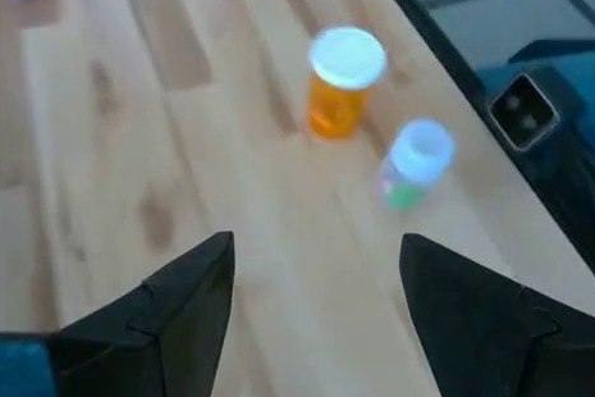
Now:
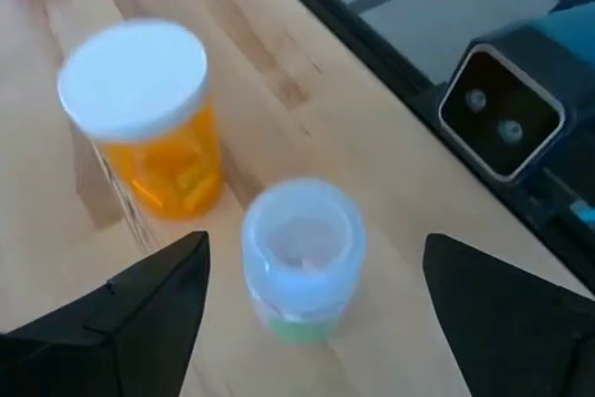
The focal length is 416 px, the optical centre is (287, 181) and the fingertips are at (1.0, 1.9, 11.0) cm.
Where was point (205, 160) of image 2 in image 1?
[348, 108]
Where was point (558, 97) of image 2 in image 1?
[556, 106]
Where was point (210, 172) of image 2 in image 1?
[351, 115]
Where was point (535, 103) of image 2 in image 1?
[546, 108]
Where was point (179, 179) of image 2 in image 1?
[336, 115]
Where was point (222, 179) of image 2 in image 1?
[355, 121]
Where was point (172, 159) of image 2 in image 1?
[331, 104]
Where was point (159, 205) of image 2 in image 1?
[324, 126]
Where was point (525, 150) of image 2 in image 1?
[534, 134]
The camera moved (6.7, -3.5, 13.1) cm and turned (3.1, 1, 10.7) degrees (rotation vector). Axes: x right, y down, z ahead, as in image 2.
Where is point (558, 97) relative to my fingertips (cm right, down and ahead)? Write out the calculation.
In image 1: (556, 106)
Lens distortion: small, but there's too little parallax to triangulate reliably
Depth by eye ≈ 13.5 cm
Right of the camera = (x − centre x) × depth ÷ focal length = (558 − 287) × 13.5 ÷ 416 = 8.8 cm
Down from the camera = (y − centre y) × depth ÷ focal length = (97 − 181) × 13.5 ÷ 416 = -2.7 cm
From the fingertips = (right, down, depth) − fingertips = (8.8, -2.7, 13.5) − (1.0, 1.9, 11.0) = (7.8, -4.6, 2.5) cm
If I closed now, would that point be between the fingertips? no
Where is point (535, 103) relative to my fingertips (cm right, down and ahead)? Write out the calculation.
In image 1: (546, 108)
Lens distortion: small, but there's too little parallax to triangulate reliably
Depth by eye ≈ 14.1 cm
Right of the camera = (x − centre x) × depth ÷ focal length = (535 − 287) × 14.1 ÷ 416 = 8.4 cm
Down from the camera = (y − centre y) × depth ÷ focal length = (103 − 181) × 14.1 ÷ 416 = -2.6 cm
From the fingertips = (right, down, depth) − fingertips = (8.4, -2.6, 14.1) − (1.0, 1.9, 11.0) = (7.4, -4.5, 3.1) cm
If I closed now, would that point be between the fingertips? no
